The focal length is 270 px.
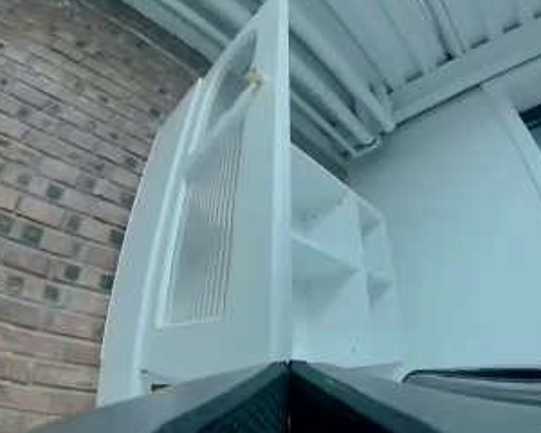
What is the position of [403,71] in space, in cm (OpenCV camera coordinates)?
(83.1, -93.7, 152.8)

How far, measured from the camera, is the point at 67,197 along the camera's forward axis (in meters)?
0.59

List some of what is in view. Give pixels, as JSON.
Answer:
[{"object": "door", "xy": [226, 208]}]

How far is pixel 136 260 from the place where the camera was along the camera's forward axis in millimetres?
459

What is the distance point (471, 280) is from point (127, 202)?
1.41 meters

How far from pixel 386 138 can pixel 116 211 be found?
1.67 meters

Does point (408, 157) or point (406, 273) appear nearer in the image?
point (406, 273)

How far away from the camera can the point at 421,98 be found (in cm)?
148.4

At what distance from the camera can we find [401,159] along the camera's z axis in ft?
5.19

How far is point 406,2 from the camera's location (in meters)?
1.16

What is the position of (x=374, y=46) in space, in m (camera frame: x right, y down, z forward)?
(0.594, -1.007, 1.404)

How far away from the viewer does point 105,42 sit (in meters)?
0.79

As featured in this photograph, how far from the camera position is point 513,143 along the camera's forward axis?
3.575 ft

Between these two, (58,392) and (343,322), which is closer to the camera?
(58,392)

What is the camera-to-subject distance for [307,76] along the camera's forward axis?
3.967 ft

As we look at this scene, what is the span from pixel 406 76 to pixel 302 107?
2.630 feet

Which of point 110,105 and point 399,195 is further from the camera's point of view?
point 399,195

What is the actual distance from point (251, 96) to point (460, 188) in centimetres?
137.8
